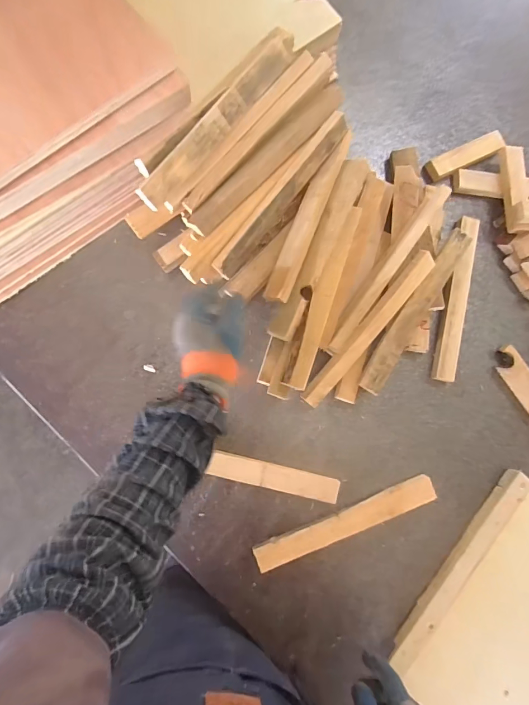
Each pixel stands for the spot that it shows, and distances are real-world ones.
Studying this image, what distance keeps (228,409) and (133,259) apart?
27.8 cm

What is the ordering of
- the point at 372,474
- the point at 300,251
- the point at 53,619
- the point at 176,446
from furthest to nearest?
1. the point at 372,474
2. the point at 300,251
3. the point at 176,446
4. the point at 53,619

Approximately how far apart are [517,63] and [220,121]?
0.621 metres

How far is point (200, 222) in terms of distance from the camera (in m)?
0.522

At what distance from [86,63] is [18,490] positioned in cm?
134.3

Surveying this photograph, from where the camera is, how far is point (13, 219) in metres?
0.501

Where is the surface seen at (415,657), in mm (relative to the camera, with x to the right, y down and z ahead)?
(220, 445, 546)

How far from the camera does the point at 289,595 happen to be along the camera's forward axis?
56.5 cm

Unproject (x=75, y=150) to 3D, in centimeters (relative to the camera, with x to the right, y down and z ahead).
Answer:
(-24.9, -26.6, 49.3)

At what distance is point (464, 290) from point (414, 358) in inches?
5.74

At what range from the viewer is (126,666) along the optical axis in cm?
45.5

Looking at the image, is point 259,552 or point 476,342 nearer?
point 259,552

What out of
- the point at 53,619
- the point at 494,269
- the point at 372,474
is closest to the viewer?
the point at 53,619

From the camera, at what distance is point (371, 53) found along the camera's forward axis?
0.689m

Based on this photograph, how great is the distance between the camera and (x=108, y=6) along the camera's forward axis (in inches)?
19.71

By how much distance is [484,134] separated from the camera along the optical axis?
688 mm

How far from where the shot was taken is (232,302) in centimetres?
46.4

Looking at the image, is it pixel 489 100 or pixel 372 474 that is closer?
pixel 372 474

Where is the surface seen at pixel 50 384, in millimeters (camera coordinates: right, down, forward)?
(-325, 49, 570)

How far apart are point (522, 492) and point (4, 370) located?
0.816m

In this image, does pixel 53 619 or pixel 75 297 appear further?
pixel 75 297

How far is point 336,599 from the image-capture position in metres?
0.576

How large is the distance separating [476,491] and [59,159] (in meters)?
0.783
